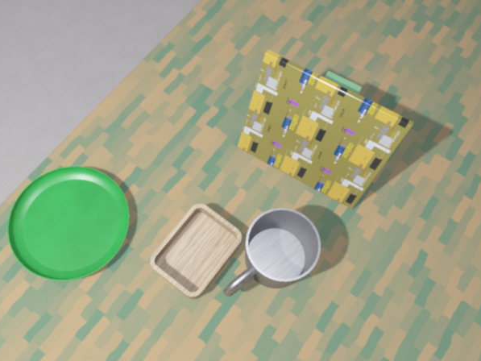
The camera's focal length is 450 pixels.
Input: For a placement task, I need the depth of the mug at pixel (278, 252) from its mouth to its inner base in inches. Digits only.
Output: 2.7
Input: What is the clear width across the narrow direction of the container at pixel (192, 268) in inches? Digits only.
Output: 2.5
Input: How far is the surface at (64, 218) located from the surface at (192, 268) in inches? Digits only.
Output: 6.9
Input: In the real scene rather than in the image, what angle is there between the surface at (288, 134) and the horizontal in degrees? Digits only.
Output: 72
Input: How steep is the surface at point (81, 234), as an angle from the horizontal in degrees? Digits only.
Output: 0
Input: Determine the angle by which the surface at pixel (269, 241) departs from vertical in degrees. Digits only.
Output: 90
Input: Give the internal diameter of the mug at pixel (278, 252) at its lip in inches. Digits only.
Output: 3.1
